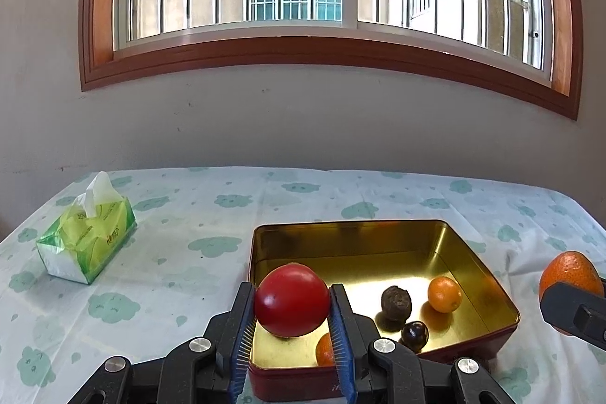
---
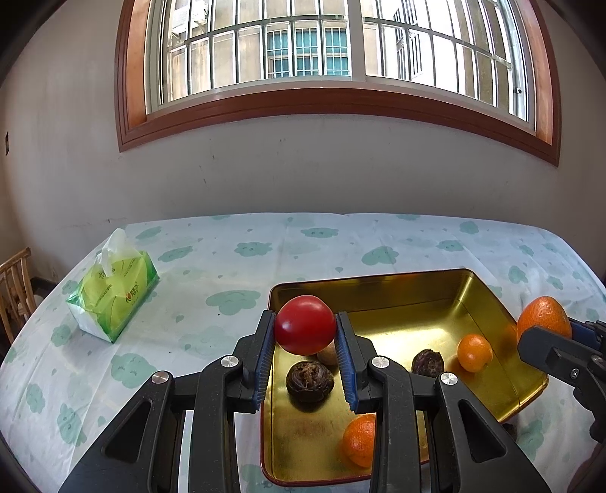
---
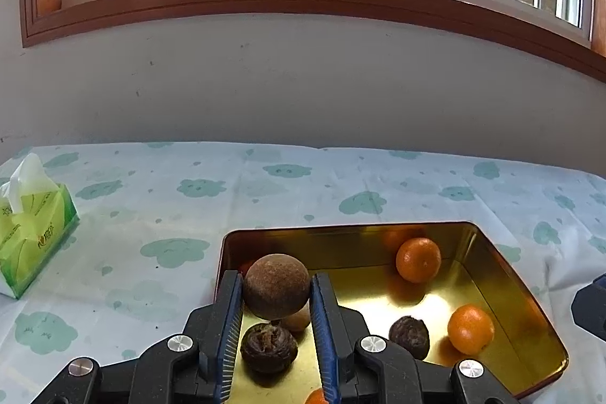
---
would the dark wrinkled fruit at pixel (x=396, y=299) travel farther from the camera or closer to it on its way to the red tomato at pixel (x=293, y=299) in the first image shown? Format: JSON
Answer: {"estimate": "closer"}
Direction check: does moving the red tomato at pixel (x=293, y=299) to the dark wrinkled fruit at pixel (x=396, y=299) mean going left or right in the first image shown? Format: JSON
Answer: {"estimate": "right"}
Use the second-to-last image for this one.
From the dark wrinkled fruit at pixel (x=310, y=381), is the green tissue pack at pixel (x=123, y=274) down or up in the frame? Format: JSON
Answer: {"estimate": "up"}
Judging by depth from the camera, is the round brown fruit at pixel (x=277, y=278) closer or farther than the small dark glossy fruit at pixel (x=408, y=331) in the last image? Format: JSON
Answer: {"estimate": "closer"}
